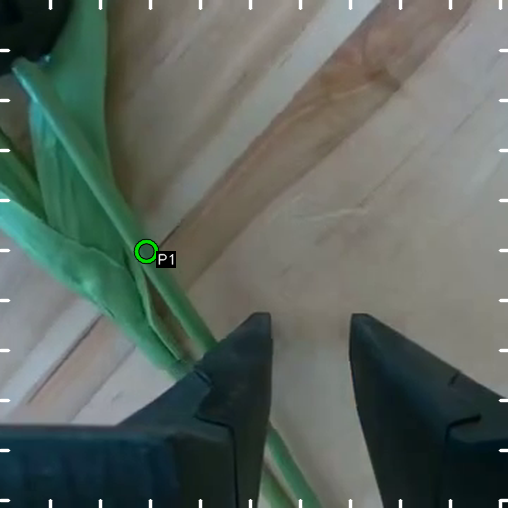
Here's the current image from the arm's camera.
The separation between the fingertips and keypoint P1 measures 4.5 cm.
